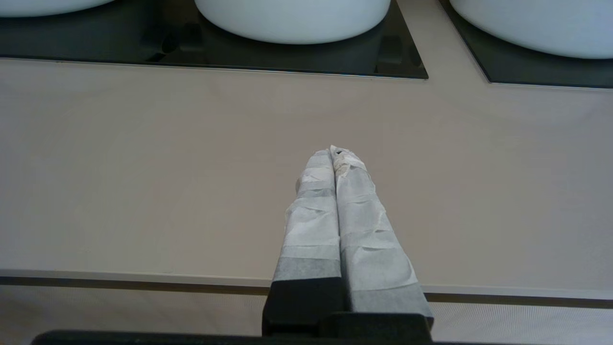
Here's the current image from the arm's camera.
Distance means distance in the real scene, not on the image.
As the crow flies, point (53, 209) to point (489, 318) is 36.7 centimetres.
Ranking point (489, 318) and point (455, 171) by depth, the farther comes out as point (455, 171).
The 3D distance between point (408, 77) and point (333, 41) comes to 12.1 centimetres.
